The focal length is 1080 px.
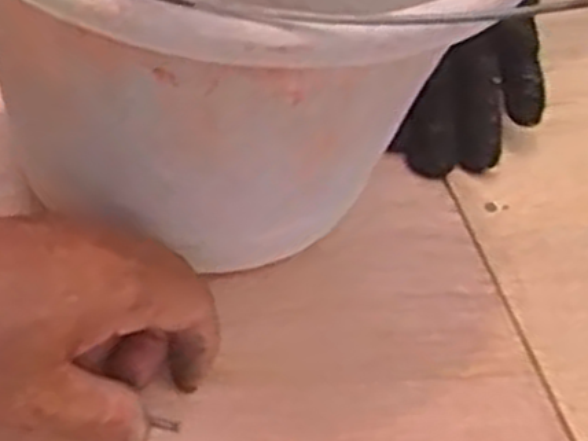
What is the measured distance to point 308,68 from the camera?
34.6cm

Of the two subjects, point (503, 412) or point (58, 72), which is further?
point (503, 412)

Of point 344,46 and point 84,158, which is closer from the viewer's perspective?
point 344,46

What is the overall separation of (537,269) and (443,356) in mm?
75

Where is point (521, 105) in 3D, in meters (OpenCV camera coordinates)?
(0.115, -0.059, 0.559)

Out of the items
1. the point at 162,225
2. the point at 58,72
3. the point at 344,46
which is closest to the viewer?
the point at 344,46

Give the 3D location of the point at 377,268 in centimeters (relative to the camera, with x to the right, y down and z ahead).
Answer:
(3.7, 2.1, 49.9)

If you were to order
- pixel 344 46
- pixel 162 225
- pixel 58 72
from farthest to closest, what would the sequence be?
pixel 162 225 → pixel 58 72 → pixel 344 46

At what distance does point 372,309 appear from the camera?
0.484 m

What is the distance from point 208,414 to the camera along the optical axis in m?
0.427

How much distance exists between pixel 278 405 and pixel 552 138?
0.236 meters

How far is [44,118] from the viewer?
41.7 cm

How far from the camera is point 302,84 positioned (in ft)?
1.174

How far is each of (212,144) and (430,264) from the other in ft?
0.532

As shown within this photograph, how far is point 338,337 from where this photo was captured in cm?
47.0

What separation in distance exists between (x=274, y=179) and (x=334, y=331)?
89 millimetres

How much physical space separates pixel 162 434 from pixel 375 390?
0.092 metres

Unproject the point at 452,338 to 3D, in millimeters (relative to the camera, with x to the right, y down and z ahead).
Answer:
(68, 50, 479)

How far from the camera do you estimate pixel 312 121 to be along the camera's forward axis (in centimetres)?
38.6

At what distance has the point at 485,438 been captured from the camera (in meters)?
0.443

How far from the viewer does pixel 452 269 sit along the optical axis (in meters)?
0.506

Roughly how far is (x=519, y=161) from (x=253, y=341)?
190 millimetres

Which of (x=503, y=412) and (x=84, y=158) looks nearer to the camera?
(x=84, y=158)
